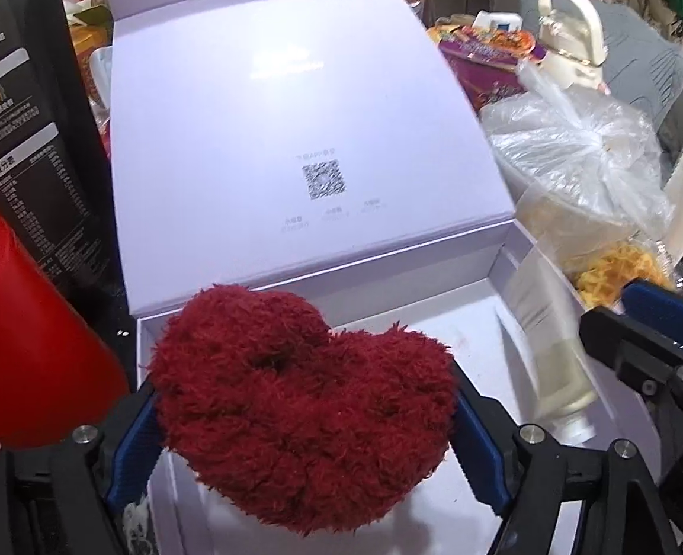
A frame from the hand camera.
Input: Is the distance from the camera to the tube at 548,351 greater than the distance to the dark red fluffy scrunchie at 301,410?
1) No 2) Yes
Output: 2)
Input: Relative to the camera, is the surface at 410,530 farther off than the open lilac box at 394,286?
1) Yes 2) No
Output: 2)
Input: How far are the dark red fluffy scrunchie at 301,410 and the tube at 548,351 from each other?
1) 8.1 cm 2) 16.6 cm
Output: 2)
